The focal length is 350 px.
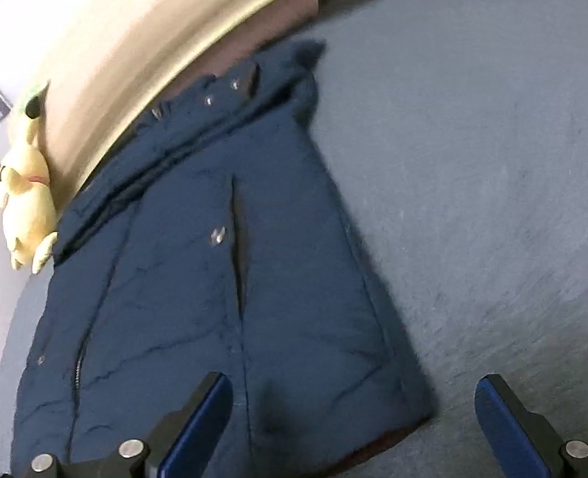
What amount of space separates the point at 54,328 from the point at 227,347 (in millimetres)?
311

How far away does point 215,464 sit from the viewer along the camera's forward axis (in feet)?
0.423

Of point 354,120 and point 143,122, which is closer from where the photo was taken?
point 354,120

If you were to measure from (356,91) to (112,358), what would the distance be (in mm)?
303

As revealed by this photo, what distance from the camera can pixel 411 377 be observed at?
11.9 cm

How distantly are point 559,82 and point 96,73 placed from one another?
0.823 m

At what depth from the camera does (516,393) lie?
3.95 inches

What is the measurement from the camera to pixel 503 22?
288 mm

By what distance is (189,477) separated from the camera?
7.1 centimetres

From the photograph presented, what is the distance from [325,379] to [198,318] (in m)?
0.088

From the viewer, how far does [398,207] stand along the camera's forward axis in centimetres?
18.9

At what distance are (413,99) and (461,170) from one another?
103 mm

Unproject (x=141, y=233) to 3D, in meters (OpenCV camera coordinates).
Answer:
(-0.152, -0.008, 0.324)

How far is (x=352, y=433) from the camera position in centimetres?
11.3

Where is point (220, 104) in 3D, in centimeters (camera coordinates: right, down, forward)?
(-9.5, -16.7, 40.7)

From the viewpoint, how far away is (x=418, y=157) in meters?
0.207

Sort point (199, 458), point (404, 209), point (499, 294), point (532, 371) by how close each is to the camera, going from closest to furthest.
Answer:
1. point (199, 458)
2. point (532, 371)
3. point (499, 294)
4. point (404, 209)

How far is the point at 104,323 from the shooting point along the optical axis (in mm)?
246

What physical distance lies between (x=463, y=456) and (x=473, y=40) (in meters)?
0.363

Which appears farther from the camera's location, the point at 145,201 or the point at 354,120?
the point at 145,201

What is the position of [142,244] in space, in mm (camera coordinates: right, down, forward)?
(-139, 2, 298)

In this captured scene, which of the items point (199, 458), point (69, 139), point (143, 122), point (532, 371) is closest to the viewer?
point (199, 458)

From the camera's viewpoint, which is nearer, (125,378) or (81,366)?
(125,378)
